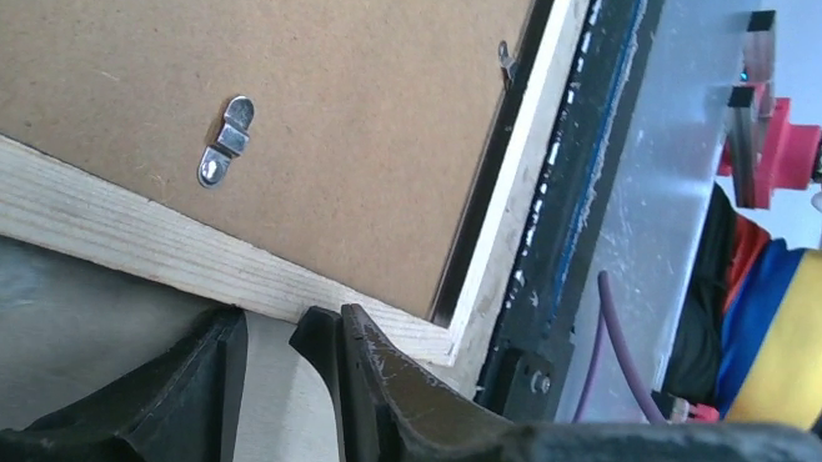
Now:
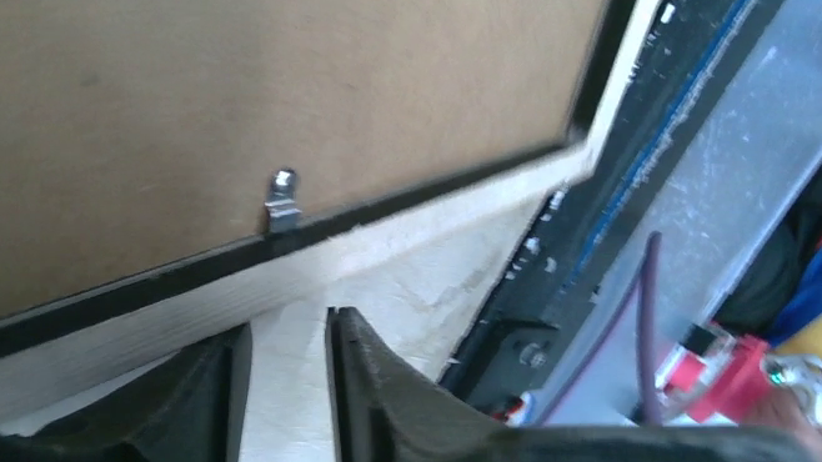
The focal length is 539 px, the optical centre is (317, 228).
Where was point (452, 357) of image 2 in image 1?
[478, 386]
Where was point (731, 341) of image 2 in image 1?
[687, 407]
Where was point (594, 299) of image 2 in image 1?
[572, 339]
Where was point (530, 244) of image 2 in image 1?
[517, 275]
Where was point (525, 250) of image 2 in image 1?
[515, 281]
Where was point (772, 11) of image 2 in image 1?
[633, 102]
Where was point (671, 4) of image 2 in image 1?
[571, 90]
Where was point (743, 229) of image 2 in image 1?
[664, 291]
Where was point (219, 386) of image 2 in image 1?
on the gripper
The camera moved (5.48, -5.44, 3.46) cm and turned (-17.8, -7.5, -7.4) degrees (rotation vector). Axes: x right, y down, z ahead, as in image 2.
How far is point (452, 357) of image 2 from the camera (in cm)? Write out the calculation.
Match in image 1: (478, 386)
Lens distortion: small
Without the rotation = (478, 386) rotated by (17.8, 7.5, 7.4) degrees = (538, 241)
Disparity in y = 241 − 357 = -116 px
Pixels from centre = 241 − 228 = 13 px
Depth = (focal length × move down − pixels from centre × move ahead) ÷ disparity = (539 × (-5.44) − 13 × 3.46) ÷ (-116) = (-2932.16 − 44.98) ÷ (-116) = -2977.14 ÷ (-116) = 25.7 cm
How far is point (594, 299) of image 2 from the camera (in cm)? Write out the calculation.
Match in image 1: (572, 339)
Lens distortion: small
Without the rotation = (572, 339) rotated by (17.8, 7.5, 7.4) degrees = (650, 210)
Disparity in y = 210 − 299 = -89 px
Pixels from centre = 210 − 228 = -18 px
Depth = (focal length × move down − pixels from centre × move ahead) ÷ disparity = (539 × (-5.44) − (-18) × 3.46) ÷ (-89) = (-2932.16 − (-62.28)) ÷ (-89) = -2869.88 ÷ (-89) = 32.2 cm
